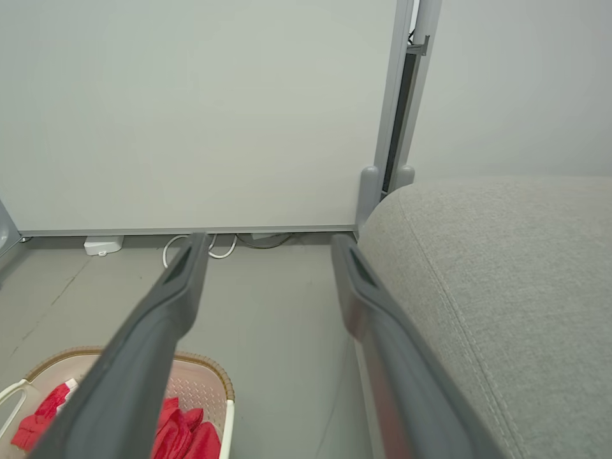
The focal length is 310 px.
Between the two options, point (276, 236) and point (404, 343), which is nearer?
point (404, 343)

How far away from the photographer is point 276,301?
0.697 m

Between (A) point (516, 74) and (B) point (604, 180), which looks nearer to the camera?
(B) point (604, 180)

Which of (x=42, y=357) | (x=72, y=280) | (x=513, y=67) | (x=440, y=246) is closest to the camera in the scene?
(x=440, y=246)

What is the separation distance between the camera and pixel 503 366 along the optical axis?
21.6 centimetres

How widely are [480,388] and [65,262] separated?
944 mm

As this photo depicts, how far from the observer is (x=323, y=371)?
56.5 centimetres

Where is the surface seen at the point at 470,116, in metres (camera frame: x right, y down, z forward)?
(0.336, -0.234, 0.666)

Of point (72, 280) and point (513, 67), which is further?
point (72, 280)

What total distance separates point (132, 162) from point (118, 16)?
0.935 feet

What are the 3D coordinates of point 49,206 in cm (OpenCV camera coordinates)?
(-65.2, -5.9, 71.4)

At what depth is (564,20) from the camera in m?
0.566

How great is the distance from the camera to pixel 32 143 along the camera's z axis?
62.2cm

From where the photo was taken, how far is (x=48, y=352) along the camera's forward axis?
1.819 ft

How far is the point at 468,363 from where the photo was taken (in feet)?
0.754

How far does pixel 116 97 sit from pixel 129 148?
0.353 feet

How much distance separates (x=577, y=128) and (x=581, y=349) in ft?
2.265

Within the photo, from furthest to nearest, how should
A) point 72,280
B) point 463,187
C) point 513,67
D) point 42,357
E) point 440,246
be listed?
point 72,280
point 513,67
point 42,357
point 463,187
point 440,246

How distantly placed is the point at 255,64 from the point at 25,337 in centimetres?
72.9

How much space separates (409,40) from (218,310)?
0.660 meters

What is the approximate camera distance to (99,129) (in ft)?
2.027

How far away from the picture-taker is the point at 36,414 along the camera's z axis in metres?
0.366

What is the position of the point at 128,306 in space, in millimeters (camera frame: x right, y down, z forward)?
(-400, 174, 659)
